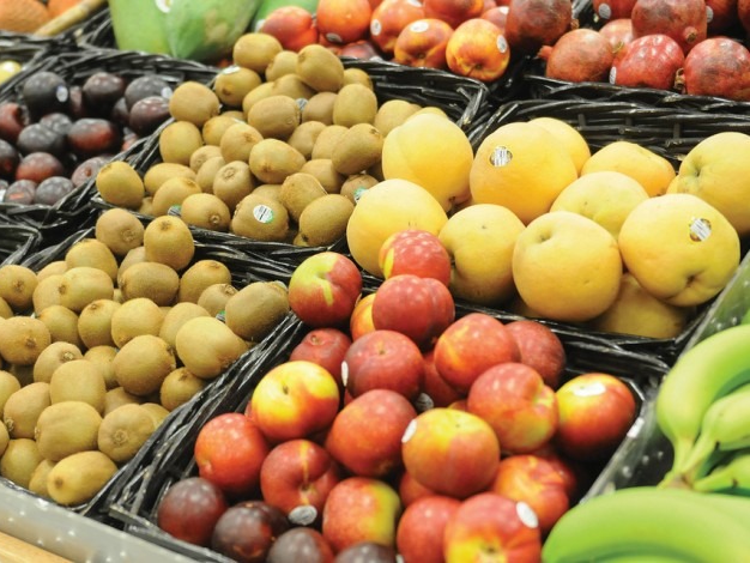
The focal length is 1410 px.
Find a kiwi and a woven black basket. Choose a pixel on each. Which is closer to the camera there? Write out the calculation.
Kiwi: pixel (207, 346), depth ≈ 119.1 cm
Woven black basket: pixel (10, 91), depth ≈ 178.7 cm
Compare the depths: 119.1 < 178.7
Closer to the camera: kiwi
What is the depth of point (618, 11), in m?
1.523
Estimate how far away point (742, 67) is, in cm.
133.2
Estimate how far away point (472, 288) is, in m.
1.164
